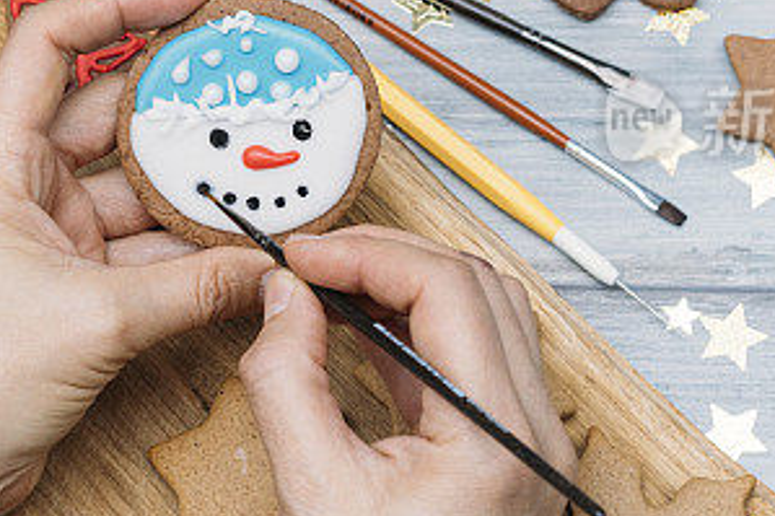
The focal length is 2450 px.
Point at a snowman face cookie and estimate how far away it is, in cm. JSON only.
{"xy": [250, 120], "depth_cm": 69.3}
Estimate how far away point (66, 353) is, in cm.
68.4
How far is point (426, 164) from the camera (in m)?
0.766
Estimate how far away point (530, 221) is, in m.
0.756
